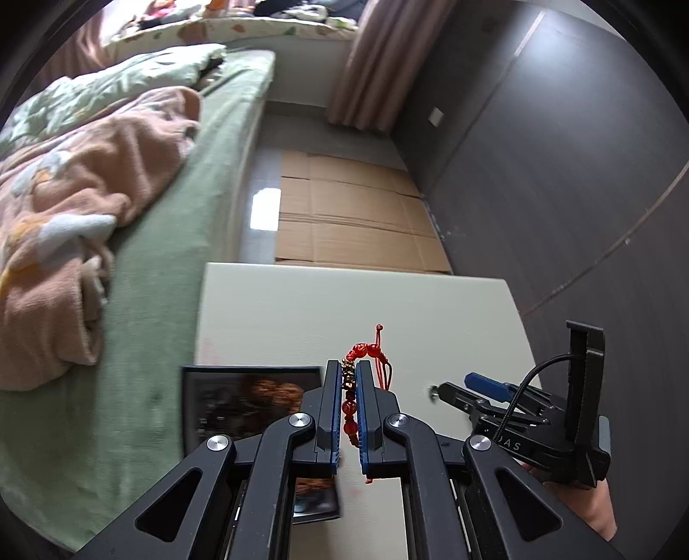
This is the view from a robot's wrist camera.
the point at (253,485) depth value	0.049 meters
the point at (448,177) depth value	1.029 meters
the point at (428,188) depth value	1.172 meters
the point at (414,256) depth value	1.001 meters
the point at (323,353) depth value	0.254 meters
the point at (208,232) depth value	0.295 meters
